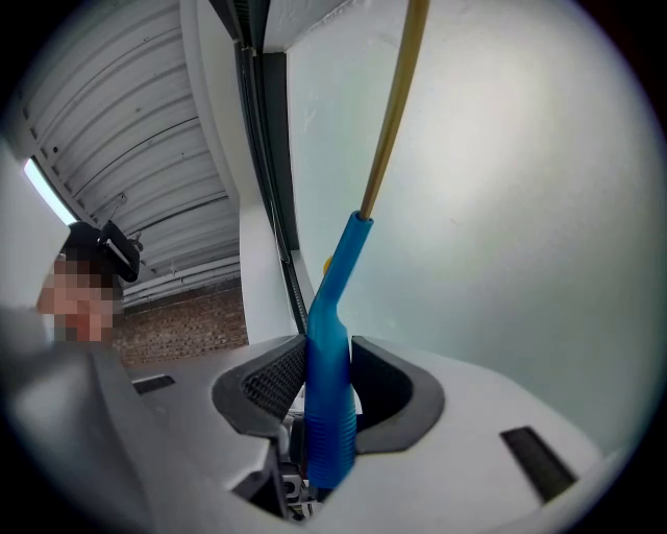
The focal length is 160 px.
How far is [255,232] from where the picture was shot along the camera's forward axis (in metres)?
0.906

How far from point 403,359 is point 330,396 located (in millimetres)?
52

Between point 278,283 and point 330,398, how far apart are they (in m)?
0.737

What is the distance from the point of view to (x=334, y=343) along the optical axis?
8.9 cm

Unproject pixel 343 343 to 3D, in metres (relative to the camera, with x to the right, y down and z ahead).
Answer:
(0.007, 0.050, 0.091)

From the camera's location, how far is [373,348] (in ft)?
0.240

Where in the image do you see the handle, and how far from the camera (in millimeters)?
(330, 359), 85 millimeters

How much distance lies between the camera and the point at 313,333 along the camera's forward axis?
9.5 centimetres

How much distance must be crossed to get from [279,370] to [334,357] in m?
0.033

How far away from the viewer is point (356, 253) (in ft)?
0.285

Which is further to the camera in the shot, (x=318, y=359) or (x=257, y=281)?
(x=257, y=281)

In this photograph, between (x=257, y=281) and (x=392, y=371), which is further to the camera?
(x=257, y=281)

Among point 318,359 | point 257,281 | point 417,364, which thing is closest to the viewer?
point 417,364

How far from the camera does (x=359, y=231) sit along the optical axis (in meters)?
0.080

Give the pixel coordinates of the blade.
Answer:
(393, 110)

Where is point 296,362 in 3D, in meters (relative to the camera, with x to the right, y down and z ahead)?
(-0.021, 0.059, 0.082)

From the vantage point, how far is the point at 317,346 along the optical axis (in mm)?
90

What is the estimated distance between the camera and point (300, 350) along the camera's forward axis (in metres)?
0.087
